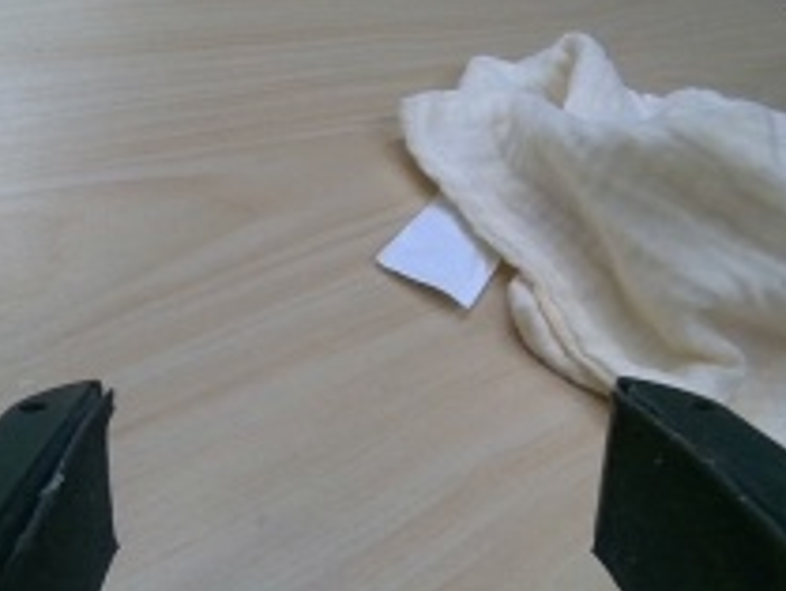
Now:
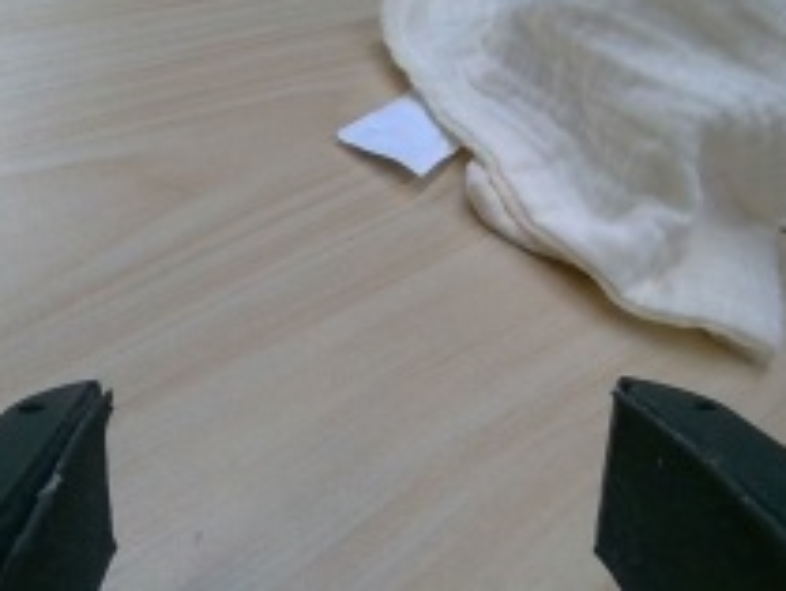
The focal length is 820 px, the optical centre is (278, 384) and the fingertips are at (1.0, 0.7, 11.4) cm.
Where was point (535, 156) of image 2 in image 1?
[578, 288]
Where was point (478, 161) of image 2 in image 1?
[523, 280]
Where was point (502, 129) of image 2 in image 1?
[541, 253]
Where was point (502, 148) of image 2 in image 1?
[546, 271]
